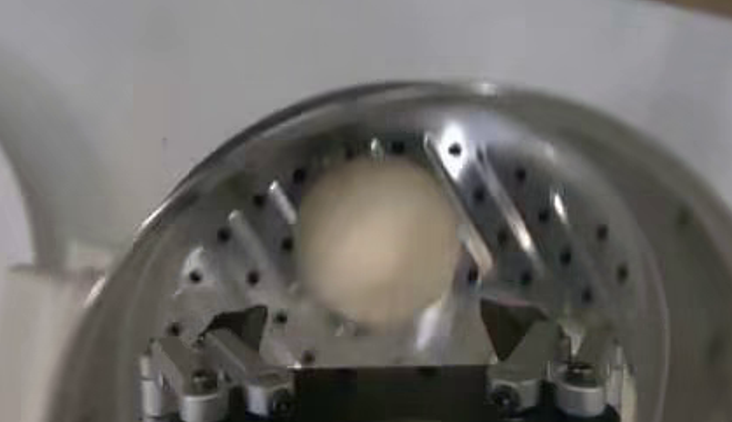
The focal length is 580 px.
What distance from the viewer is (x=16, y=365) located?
0.22 m

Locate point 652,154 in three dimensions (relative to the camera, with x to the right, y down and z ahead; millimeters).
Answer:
(108, -21, 218)

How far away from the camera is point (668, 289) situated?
295 mm

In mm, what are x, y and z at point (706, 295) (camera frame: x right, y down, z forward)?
(159, 39, 270)

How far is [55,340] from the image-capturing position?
8.69 inches

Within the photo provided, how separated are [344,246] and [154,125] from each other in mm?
228

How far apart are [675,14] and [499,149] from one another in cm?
25.3

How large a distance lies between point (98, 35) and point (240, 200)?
0.20 m

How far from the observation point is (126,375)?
0.916 ft

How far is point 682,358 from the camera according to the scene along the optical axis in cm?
29.6

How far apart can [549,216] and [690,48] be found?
0.25 metres

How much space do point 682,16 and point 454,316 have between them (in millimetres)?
309

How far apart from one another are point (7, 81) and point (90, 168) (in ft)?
0.26

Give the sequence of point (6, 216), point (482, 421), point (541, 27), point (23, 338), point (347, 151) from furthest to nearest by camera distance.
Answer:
point (541, 27) → point (6, 216) → point (347, 151) → point (23, 338) → point (482, 421)

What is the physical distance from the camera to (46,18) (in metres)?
0.38

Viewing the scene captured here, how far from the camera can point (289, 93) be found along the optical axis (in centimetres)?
40.7

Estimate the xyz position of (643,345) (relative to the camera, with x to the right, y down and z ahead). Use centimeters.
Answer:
(14.7, 7.1, 30.8)

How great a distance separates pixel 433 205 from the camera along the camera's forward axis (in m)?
0.24

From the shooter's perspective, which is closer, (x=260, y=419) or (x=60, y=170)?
(x=260, y=419)

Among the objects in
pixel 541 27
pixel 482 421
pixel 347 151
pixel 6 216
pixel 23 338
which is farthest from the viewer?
pixel 541 27

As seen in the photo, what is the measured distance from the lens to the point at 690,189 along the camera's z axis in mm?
232

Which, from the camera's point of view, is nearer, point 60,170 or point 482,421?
point 482,421

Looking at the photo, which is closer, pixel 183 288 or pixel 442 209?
pixel 442 209
